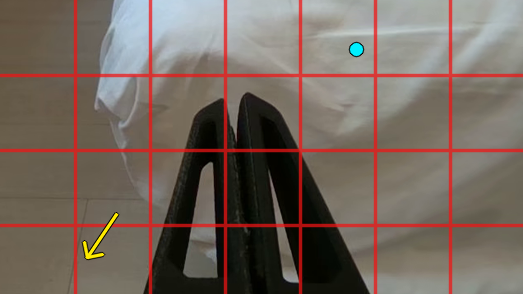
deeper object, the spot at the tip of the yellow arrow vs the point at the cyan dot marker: spot at the tip of the yellow arrow
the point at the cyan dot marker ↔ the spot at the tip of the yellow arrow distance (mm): 632
